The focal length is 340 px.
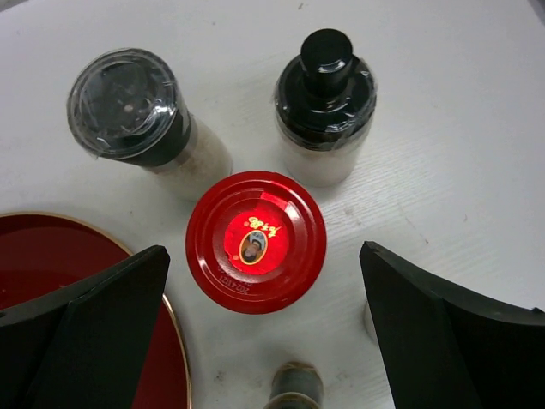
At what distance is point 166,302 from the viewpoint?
26.0 centimetres

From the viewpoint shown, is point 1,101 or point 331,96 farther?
point 1,101

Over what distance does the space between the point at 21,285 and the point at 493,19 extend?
0.490 meters

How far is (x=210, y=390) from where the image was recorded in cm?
27.1

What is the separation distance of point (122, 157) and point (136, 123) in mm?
19

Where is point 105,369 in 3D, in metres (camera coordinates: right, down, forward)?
(-0.048, 0.047, 0.095)

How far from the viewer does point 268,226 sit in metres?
0.152

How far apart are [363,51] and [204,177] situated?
7.41 inches

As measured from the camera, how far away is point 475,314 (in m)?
0.069

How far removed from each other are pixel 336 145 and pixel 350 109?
2.3 cm

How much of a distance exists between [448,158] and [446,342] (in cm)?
24.7

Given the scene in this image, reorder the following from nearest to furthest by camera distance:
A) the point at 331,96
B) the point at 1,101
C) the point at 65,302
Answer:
the point at 65,302
the point at 331,96
the point at 1,101

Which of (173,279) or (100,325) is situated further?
(173,279)

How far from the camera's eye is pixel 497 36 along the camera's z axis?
0.299m

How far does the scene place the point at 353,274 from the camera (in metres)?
0.275

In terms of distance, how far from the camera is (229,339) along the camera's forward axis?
0.907ft

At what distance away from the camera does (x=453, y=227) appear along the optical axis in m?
0.273

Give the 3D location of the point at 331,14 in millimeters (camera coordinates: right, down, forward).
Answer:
(56, -182, 321)

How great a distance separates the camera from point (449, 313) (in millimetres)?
74

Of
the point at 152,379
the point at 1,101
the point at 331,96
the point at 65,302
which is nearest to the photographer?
the point at 65,302

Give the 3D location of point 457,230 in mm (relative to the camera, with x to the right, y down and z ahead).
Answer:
(150, 21, 272)

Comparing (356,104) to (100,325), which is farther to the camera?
(356,104)

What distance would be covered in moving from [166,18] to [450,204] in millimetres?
322
